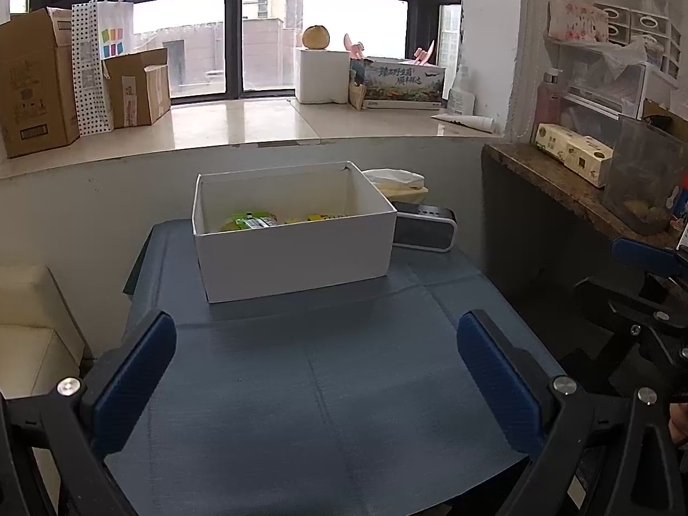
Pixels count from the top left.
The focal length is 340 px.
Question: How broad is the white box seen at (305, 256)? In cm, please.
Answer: Looks like 27.6 centimeters.

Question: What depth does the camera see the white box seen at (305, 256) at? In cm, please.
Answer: I'd estimate 47.1 centimeters.

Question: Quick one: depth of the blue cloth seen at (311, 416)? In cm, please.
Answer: It's roughly 32.1 centimeters from the lens.

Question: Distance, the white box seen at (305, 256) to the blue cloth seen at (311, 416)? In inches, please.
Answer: The distance is about 8.6 inches.

